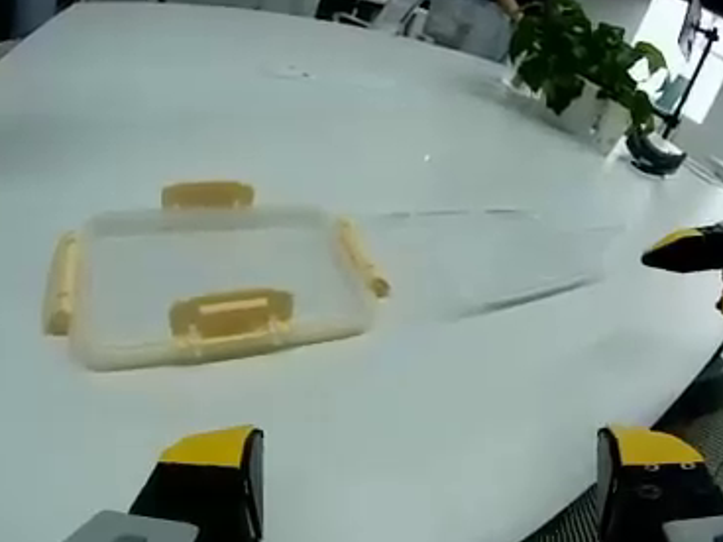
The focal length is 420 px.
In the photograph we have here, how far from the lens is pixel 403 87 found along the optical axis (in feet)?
2.12

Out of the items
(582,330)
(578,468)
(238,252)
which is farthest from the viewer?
(582,330)

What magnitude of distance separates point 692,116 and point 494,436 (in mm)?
6066

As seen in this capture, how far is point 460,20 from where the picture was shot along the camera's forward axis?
212.2 cm

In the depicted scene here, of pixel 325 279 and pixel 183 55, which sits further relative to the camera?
pixel 183 55

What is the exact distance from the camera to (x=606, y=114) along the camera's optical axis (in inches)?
28.14

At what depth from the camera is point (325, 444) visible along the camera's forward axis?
17.5cm

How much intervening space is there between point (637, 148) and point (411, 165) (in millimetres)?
775

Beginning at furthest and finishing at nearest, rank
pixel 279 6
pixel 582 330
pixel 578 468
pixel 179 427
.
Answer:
pixel 279 6, pixel 582 330, pixel 578 468, pixel 179 427

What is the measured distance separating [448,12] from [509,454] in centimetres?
266.1

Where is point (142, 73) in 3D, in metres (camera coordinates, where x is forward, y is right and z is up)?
(0.435, -0.293, 0.236)

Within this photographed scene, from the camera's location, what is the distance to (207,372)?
0.613 ft

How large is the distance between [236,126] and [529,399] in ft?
1.14

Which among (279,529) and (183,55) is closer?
(279,529)

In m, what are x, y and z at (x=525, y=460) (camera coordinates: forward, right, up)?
(0.187, 0.079, -0.100)

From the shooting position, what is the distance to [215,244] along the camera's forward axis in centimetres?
25.3

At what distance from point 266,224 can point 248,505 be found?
0.22 metres

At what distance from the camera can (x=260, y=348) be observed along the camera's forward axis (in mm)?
205

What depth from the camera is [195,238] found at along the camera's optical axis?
0.25m

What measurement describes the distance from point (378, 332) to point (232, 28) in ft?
2.49

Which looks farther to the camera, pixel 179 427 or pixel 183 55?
pixel 183 55

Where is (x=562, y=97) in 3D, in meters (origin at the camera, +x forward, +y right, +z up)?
(0.735, 0.407, 0.362)

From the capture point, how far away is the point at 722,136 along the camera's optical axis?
143.85 inches
